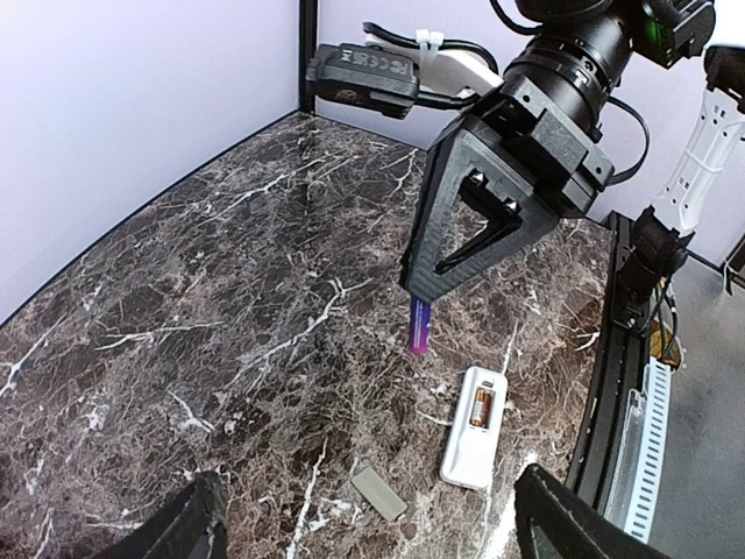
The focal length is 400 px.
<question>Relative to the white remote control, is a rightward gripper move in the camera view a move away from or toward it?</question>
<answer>toward</answer>
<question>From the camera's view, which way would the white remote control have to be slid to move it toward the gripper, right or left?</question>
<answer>left</answer>
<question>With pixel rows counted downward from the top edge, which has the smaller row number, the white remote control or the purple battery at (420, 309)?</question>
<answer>the purple battery</answer>
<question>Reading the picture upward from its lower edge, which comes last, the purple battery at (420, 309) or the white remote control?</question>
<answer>the purple battery</answer>
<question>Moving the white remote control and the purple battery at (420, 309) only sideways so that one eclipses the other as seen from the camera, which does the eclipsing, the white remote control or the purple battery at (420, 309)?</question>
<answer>the purple battery</answer>
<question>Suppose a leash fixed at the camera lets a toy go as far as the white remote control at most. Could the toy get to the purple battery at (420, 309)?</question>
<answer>yes</answer>
